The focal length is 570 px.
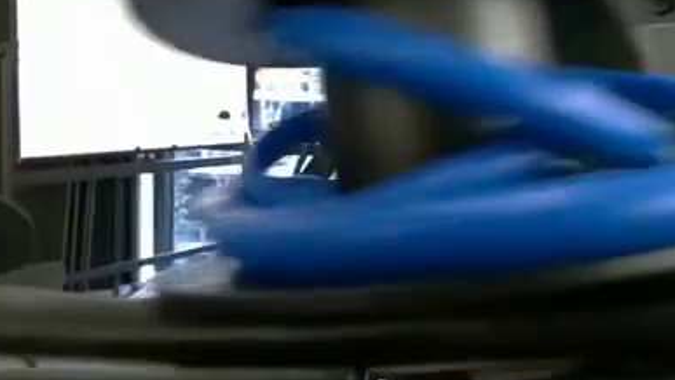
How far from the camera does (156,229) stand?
10.232 ft

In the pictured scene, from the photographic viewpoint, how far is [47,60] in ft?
7.626

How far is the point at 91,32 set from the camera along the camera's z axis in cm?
243.9

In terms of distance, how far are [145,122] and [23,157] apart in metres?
0.603

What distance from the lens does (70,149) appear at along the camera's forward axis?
2457mm

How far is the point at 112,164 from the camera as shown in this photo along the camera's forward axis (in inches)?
103.64

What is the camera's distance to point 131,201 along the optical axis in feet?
9.539

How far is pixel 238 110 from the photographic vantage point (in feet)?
10.177

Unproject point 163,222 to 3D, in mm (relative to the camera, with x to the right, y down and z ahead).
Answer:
(-973, 177, 3128)

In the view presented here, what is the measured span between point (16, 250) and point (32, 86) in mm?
1103

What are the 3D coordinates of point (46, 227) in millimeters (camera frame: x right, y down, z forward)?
(-1277, 163, 2439)

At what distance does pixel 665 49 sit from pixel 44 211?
266.5 centimetres

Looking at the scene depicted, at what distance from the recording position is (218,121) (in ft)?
9.959

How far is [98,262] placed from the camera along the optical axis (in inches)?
107.79

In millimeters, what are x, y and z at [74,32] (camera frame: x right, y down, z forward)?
(-1152, -690, 2382)
